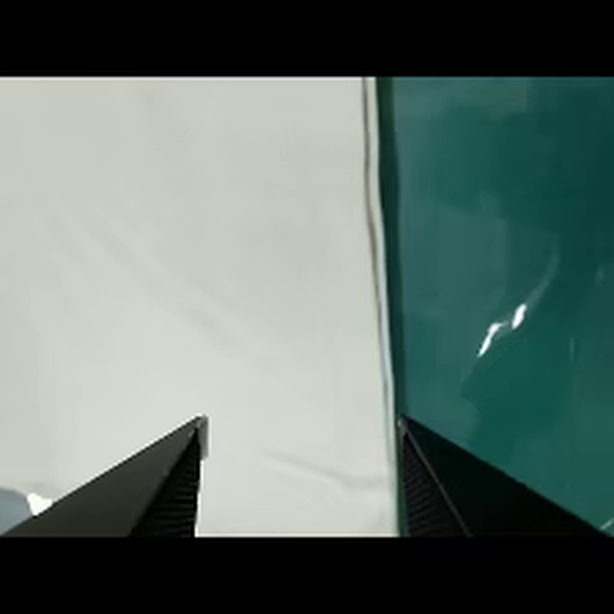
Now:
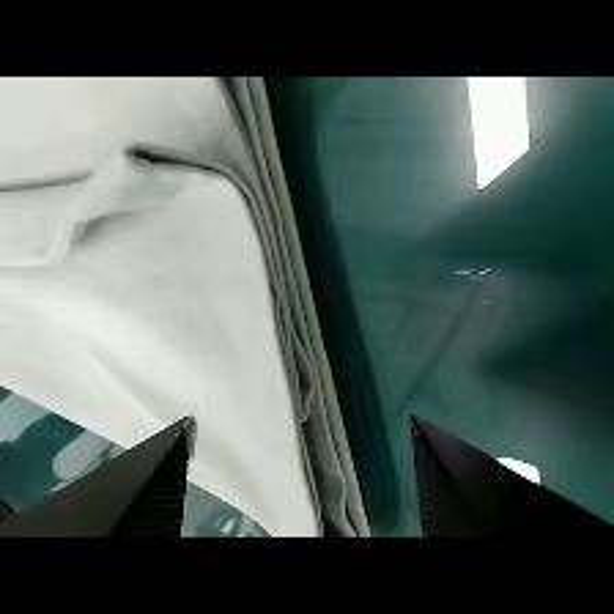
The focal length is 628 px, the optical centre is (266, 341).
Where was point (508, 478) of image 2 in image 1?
on the gripper
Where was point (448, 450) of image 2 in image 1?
on the gripper
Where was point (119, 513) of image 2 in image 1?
on the gripper
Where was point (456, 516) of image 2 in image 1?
on the gripper
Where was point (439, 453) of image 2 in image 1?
on the gripper
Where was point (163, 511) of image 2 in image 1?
on the gripper
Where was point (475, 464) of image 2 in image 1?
on the gripper
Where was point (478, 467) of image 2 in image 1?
on the gripper
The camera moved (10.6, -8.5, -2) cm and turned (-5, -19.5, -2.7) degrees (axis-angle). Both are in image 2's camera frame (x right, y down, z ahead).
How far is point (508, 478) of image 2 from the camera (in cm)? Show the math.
Match in image 1: it moves with the camera, so can't triangulate
Depth by eye ~ 13.1 cm
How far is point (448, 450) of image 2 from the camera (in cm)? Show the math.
Match in image 1: it moves with the camera, so can't triangulate
Depth by eye ~ 15.0 cm
